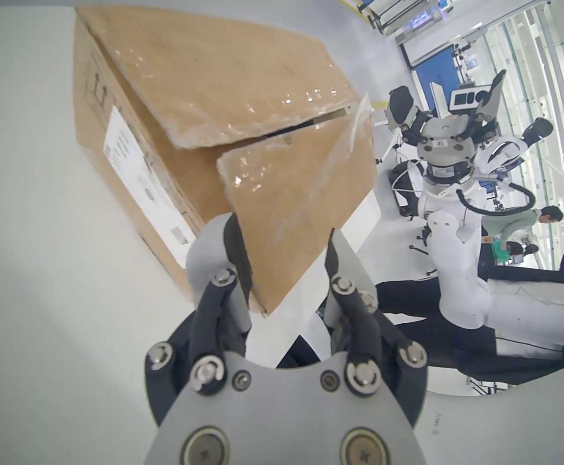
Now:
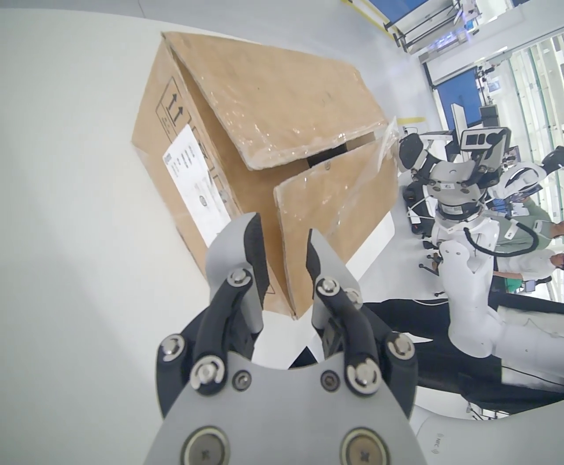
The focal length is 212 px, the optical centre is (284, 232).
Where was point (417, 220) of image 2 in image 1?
[405, 202]
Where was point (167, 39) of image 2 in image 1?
[79, 13]
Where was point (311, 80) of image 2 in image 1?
[263, 52]
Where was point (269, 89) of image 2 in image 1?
[209, 60]
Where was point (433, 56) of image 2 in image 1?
[409, 37]
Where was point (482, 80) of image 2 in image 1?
[459, 58]
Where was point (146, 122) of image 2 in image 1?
[81, 112]
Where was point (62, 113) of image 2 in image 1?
out of view
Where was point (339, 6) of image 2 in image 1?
out of view
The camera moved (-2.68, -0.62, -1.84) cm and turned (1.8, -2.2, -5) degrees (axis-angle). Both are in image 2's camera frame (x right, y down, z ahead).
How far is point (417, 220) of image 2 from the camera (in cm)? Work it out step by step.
Match in image 1: (405, 202)
Lens distortion: small
Without the rotation = (405, 202) rotated by (-1.8, 2.2, 5) degrees = (418, 219)
Shift in x = 418 - 417 = 1 px, too small to triangulate
Depth by eye: about 256.3 cm
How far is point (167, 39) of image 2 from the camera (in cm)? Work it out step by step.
Match in image 1: (79, 13)
Lens distortion: too large to triangulate
Depth by eye: about 13.4 cm
